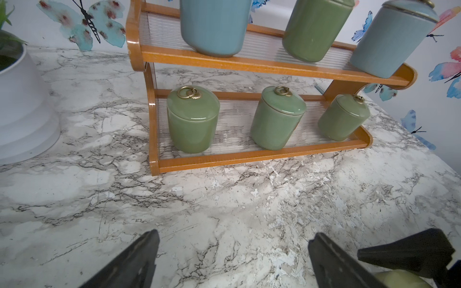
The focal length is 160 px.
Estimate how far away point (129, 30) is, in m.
0.147
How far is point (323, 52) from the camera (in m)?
0.246
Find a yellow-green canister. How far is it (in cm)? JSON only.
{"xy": [281, 109], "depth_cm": 25.4}
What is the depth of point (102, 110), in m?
0.301
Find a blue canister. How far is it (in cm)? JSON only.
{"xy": [405, 20], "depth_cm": 23.9}
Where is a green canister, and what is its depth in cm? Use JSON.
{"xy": [346, 113], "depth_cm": 32.8}
